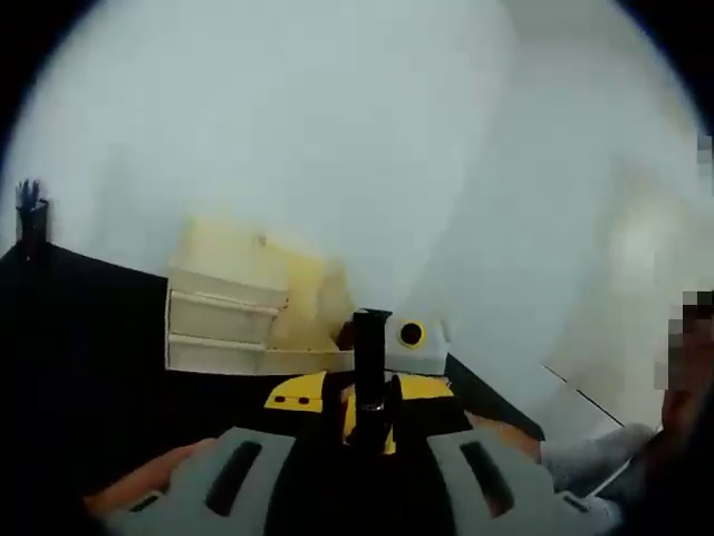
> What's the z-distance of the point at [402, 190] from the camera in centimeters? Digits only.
60.1
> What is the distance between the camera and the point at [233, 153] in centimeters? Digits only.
33.6
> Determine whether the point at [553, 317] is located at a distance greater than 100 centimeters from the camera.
No.
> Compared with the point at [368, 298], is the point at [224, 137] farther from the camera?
No.
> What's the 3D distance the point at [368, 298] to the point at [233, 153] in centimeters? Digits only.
55.1
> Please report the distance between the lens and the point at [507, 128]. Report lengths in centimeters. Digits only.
63.6
